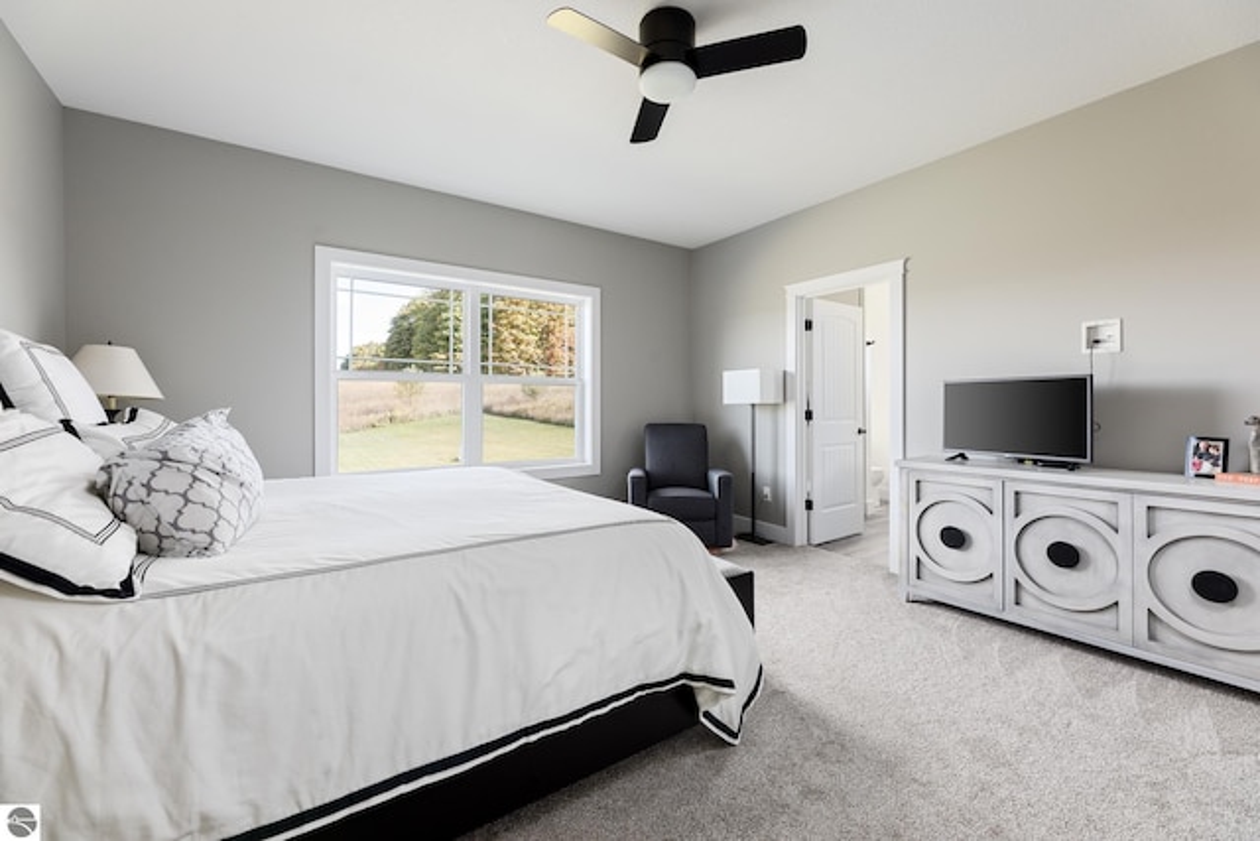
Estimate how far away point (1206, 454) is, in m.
2.343
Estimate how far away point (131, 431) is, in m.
1.789
